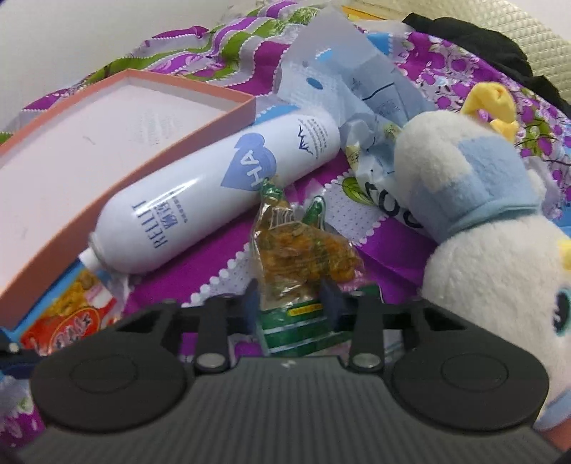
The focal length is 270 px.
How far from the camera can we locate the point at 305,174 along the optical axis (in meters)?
0.226

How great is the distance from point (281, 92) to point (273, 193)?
0.096m

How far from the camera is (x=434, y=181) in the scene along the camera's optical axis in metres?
0.145

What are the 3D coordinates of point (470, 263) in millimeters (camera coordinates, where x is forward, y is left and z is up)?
(105, -87, -21)

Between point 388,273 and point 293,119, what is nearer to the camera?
point 388,273

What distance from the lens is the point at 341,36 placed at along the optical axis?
0.220 meters

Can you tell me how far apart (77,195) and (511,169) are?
36.2cm

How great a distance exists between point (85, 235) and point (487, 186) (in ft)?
0.913

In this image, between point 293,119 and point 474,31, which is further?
point 474,31

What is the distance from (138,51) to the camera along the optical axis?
1.422 feet

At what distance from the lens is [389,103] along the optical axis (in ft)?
0.768

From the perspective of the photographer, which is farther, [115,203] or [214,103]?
[214,103]

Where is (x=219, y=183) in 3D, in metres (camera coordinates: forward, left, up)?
(0.171, 0.047, 0.025)

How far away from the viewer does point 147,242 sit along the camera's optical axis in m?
0.146

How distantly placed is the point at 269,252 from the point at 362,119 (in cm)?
14.8

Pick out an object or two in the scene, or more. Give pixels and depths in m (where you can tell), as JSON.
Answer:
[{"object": "pale blue plastic bag", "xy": [339, 71], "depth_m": 0.246}, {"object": "clear-and-green snack packet", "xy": [299, 257]}]

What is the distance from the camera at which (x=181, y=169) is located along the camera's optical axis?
0.167m

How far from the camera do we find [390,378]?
1.93 inches
